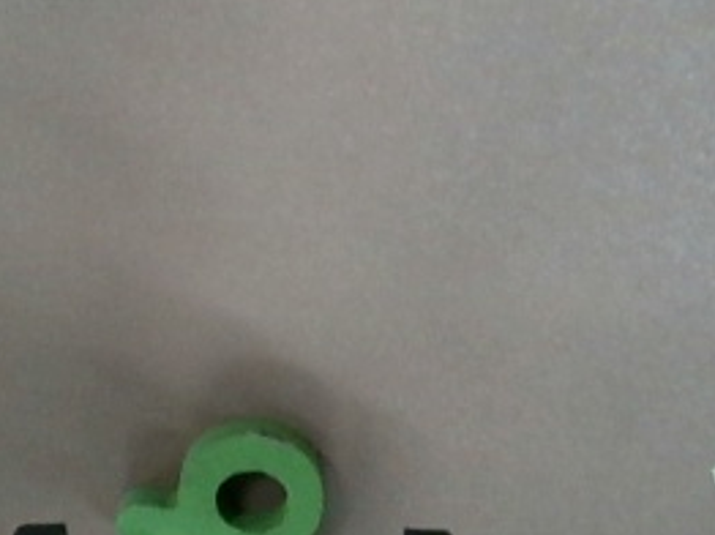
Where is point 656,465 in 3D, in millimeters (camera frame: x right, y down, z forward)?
(50, 33, 182)

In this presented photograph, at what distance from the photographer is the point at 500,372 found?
0.176 meters

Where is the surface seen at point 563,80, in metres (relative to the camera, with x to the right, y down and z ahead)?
(0.032, -0.030, 0.168)

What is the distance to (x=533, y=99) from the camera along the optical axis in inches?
6.61

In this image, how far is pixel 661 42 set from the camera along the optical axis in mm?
168

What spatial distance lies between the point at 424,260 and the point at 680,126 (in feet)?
0.151

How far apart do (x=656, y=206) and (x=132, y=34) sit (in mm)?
88

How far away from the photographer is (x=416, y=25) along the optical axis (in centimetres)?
16.4

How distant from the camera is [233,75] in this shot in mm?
163

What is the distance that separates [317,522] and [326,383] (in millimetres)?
22

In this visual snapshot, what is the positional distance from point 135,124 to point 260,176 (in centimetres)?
2.1

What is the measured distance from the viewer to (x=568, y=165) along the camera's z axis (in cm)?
17.1

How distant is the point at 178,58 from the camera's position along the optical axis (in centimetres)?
16.2

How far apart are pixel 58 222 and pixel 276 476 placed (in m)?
0.053

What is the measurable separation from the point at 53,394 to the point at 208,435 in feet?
0.087

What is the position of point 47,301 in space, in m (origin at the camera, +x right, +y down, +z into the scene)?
(-0.050, 0.005, 0.168)

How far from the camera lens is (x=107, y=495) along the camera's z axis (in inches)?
6.90

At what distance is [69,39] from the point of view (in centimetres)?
16.0
